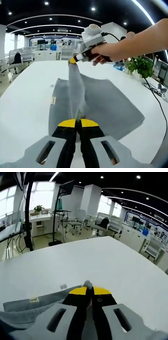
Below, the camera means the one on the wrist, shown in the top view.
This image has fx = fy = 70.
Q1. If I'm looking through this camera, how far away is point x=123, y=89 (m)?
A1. about 0.439 metres

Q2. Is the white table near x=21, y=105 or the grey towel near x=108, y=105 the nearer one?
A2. the white table

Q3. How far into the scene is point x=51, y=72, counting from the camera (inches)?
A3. about 20.6 inches

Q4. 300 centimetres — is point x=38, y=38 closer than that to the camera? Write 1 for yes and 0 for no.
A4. 0

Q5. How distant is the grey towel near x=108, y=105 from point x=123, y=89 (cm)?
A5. about 22.1 centimetres

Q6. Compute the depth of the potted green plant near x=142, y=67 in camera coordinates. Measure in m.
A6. about 0.627 metres

